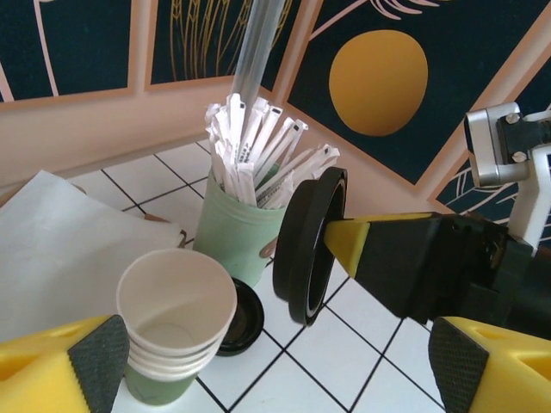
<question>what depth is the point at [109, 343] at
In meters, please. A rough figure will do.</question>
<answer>0.09 m</answer>
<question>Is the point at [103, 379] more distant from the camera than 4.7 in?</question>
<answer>no</answer>
